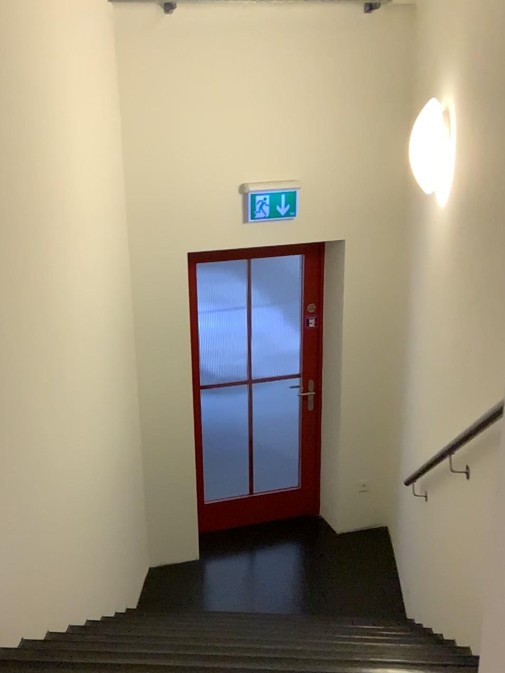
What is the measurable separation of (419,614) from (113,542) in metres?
1.63

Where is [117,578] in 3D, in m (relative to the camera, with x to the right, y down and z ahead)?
(-0.72, 1.30, 4.44)

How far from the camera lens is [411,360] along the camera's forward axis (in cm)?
477

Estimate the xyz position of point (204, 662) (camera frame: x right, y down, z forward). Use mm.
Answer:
(-142, 970, 2467)

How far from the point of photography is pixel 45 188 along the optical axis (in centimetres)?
328

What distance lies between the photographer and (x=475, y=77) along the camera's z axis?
3244mm

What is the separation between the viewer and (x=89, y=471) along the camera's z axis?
3.84 m

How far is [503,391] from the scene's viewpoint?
2.14 meters

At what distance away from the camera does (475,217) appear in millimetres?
3193

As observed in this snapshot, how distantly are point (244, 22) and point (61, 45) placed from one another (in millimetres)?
1614

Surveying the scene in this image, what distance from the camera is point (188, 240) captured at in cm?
503

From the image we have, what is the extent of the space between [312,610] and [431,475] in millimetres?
1140

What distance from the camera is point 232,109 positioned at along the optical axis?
4920 mm

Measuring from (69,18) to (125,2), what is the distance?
99 centimetres

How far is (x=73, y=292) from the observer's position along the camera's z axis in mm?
3651

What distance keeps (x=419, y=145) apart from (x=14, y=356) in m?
2.22

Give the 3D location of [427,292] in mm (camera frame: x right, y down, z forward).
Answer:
(888, -221, 4356)
